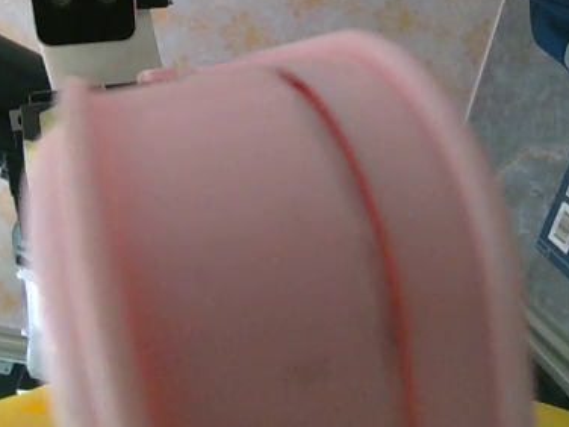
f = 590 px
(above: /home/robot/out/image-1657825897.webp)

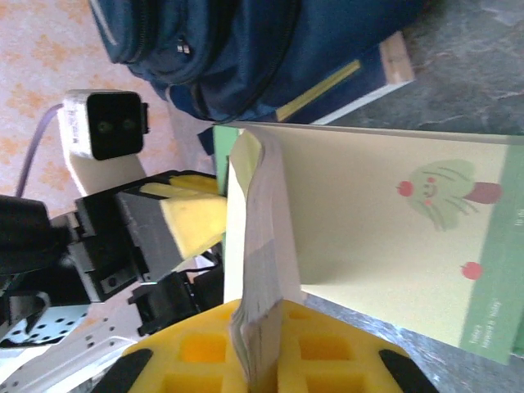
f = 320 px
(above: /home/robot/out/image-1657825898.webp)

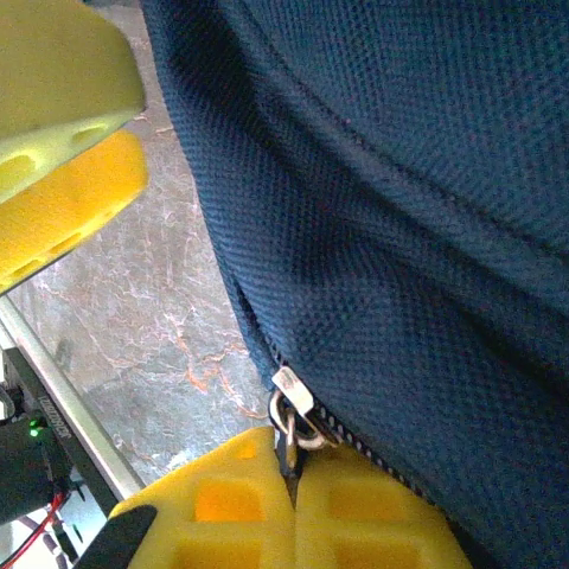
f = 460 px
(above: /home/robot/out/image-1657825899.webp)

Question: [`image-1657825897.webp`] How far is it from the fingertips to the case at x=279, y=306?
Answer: Measured from the fingertips, the case at x=279, y=306 is 0.046 m away.

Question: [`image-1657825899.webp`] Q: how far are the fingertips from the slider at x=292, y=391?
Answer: The gap between the jaw tips and the slider at x=292, y=391 is about 0.027 m.

